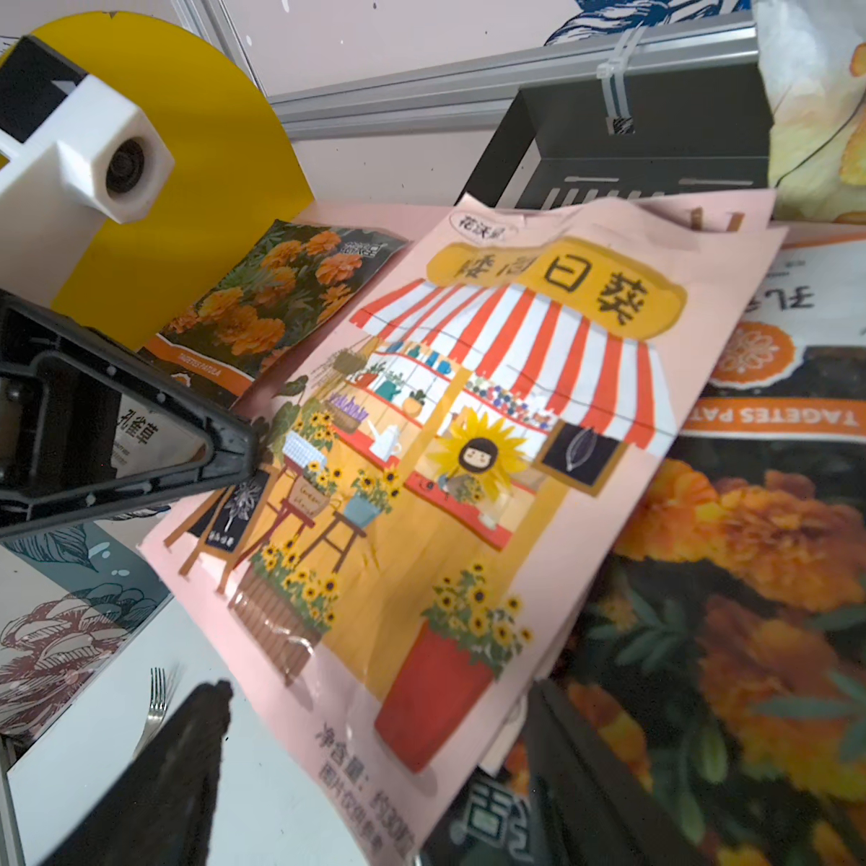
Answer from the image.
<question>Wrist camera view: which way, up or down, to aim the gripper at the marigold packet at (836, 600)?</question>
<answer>Up.</answer>
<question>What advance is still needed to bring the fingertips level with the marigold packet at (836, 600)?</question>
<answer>8mm.</answer>
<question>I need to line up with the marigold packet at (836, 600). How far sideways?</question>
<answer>89mm right.</answer>
